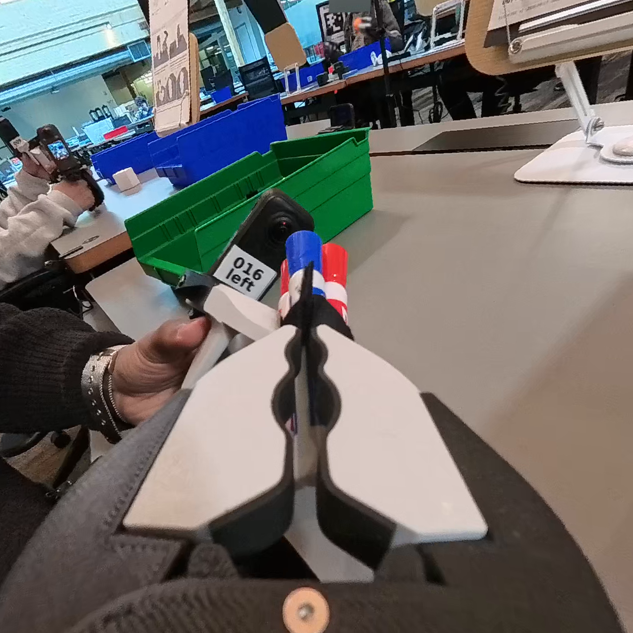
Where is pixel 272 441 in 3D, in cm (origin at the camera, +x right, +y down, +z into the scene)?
(-1.0, 2.8, 7.9)

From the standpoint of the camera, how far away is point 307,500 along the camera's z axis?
21.7cm

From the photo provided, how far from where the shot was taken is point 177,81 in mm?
1203

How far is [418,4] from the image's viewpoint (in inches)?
77.42

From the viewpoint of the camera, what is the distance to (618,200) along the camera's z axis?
1.280ft

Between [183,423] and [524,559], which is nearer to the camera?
[524,559]

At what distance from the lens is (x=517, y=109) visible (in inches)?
99.63

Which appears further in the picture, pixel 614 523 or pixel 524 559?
pixel 614 523

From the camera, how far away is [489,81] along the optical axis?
1895 mm

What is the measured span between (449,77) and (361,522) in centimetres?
228.2

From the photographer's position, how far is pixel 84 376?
289 mm

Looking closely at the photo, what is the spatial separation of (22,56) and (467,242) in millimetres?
7100

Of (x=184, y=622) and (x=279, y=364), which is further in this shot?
(x=279, y=364)

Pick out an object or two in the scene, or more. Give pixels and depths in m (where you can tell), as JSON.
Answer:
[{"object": "grey table", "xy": [541, 290], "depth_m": 0.313}, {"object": "black tie", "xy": [308, 315]}, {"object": "green bin", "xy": [247, 202]}]

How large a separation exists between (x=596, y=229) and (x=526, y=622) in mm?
401

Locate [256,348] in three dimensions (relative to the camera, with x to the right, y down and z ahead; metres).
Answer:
(-0.018, 0.011, 0.112)

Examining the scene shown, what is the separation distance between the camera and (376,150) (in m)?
0.83

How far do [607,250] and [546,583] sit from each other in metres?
0.36
